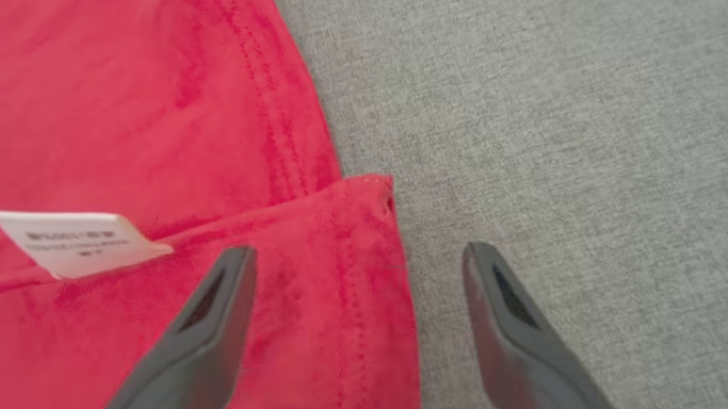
Checking: how far is the surface at column 154, row 77 from my camera right now?
Answer:
192 millimetres
Checking: how far is the surface at column 148, row 53 from the surface at column 479, row 11?
Answer:
119 millimetres
What is the distance between the camera and the surface at column 306, row 54?
Answer:
182 millimetres
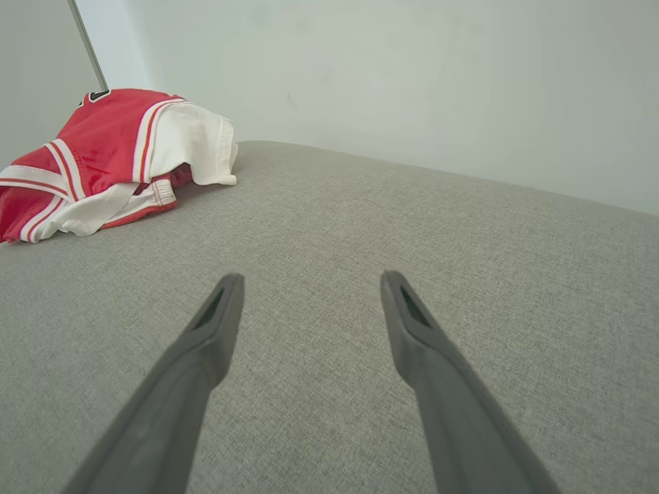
Checking: how far is the surface at column 374, row 440 from my camera right now?
Answer:
141 millimetres
Checking: how far is the surface at column 599, row 357 from the surface at column 562, row 375?
Answer:
22 millimetres
What is the distance between the camera and the surface at column 41, row 424?
Answer:
180 millimetres
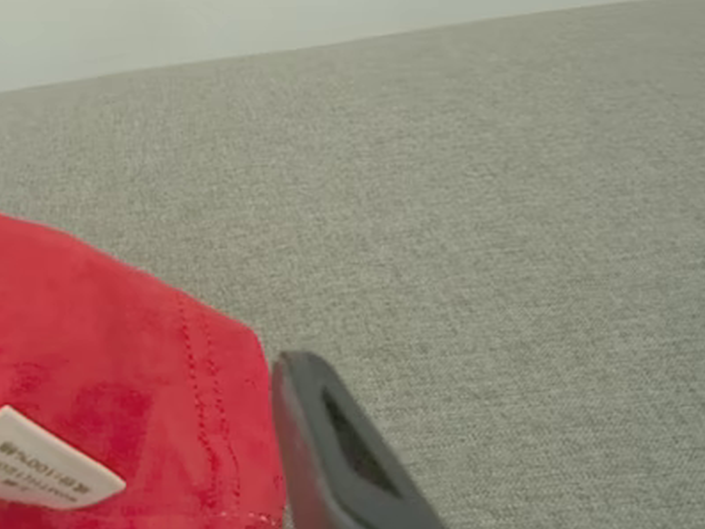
Checking: how far is the surface at column 95, row 50 from my camera right now?
Answer:
594 millimetres
Checking: how far is the surface at column 50, row 332 from the surface at column 245, row 213?
Answer:
123 millimetres
What is the distance between the camera and the surface at column 245, row 213?
Answer:
295 millimetres
